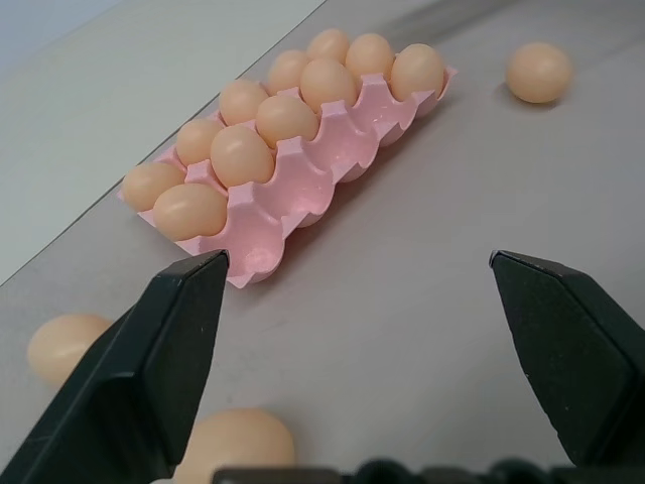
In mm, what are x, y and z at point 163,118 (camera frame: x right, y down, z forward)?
(-153, -122, 379)

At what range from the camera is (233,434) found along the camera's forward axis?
146 mm

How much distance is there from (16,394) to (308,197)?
19.7 centimetres

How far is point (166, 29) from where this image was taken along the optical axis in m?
0.530

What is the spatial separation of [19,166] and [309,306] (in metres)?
0.350

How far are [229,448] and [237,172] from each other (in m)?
0.160

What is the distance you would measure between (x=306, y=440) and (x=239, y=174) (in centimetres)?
15.7

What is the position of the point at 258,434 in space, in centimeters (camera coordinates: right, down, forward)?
(-2.5, 7.2, 15.0)

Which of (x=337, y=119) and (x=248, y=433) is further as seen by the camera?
(x=337, y=119)

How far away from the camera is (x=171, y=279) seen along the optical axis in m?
0.076

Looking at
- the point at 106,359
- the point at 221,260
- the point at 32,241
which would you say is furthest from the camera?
the point at 32,241

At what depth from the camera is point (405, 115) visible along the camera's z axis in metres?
0.266

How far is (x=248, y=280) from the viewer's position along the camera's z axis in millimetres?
215

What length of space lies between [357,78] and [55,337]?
25.6cm

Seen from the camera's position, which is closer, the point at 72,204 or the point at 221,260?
the point at 221,260

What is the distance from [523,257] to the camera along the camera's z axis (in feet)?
0.309

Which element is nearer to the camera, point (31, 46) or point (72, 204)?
point (72, 204)

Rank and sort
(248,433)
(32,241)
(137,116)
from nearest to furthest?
(248,433), (32,241), (137,116)

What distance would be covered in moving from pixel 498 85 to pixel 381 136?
0.408 ft

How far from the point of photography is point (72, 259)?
0.279 metres

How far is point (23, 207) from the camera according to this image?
1.090 feet

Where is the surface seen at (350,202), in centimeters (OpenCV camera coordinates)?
(1.7, -2.7, 25.6)

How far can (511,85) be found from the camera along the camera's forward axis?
28.0 centimetres
